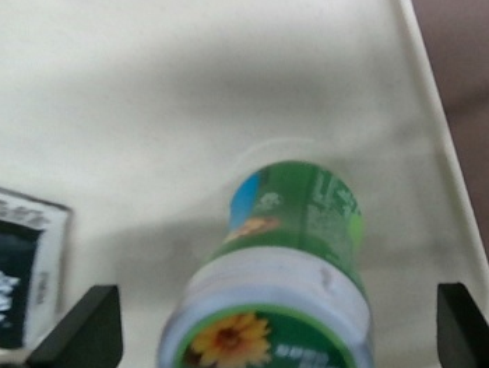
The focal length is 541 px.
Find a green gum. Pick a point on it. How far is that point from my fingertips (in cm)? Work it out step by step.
Where the fingertips would meet: pixel (283, 289), depth ≈ 15.5 cm
Green gum: pixel (278, 321), depth ≈ 12.5 cm
Forward = object depth - fingertip depth = 12.5 - 15.5 = -3.0 cm
Right of the fingertips ≈ 0.1 cm
Down from the fingertips ≈ -0.3 cm
Straight-line distance = √(forward² + right² + down²) = √((-3.0)² + 0.1² + (-0.3)²) = 3.0 cm
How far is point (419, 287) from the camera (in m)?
0.213
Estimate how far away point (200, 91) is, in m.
0.196
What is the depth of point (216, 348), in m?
0.128
